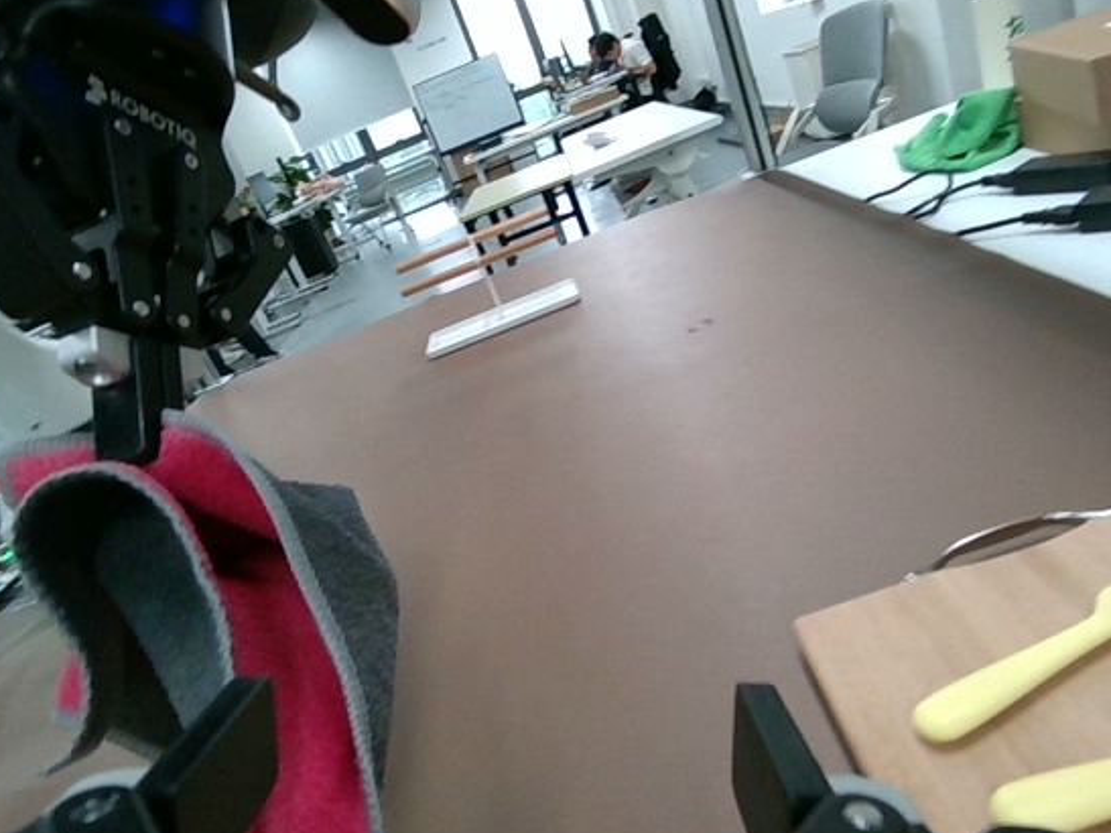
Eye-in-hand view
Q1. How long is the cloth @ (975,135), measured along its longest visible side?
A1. ~13.9 centimeters.

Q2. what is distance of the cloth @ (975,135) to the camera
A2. ~103.5 centimeters.

